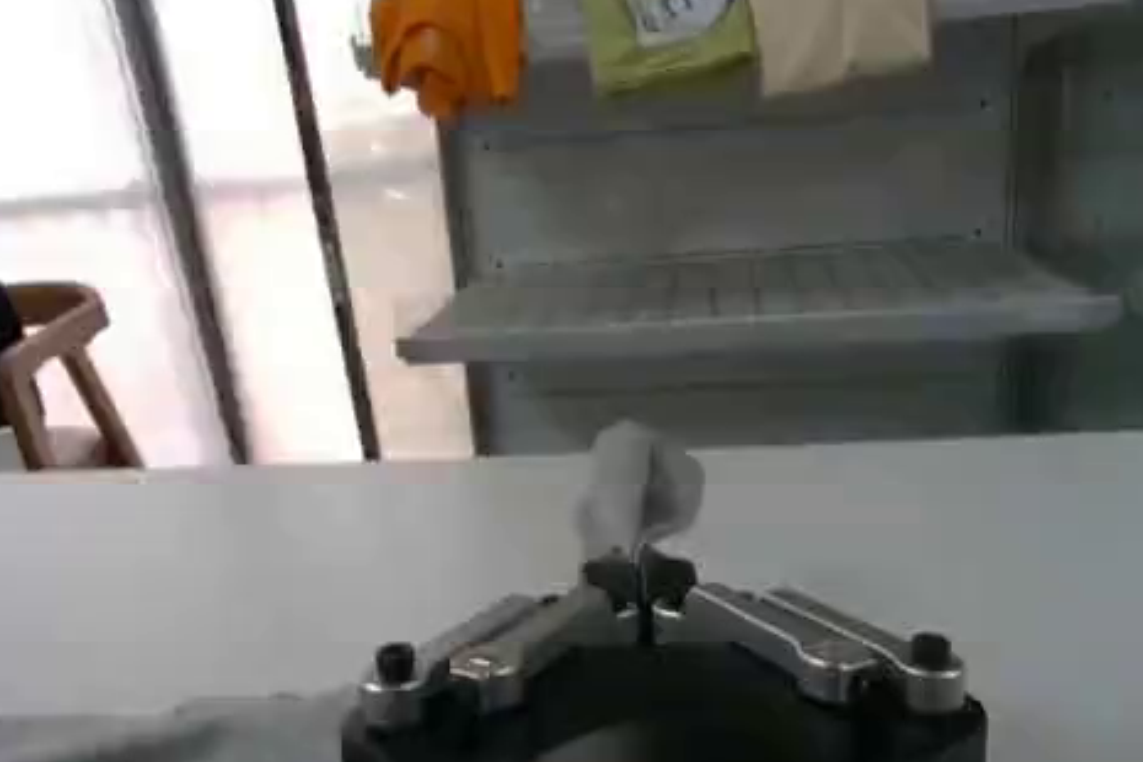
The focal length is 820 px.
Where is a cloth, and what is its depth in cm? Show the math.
Location: (451, 20)
Edges: (374, 47), (522, 47)
Size in pixels = 522 − 374 = 148 px
Real size ≈ 18.0 cm
Depth = focal length × real size / size in pixels = 820 × 18.0 / 148 = 99.7 cm
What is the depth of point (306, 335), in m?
1.77
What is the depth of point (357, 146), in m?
1.60
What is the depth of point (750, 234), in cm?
134.0
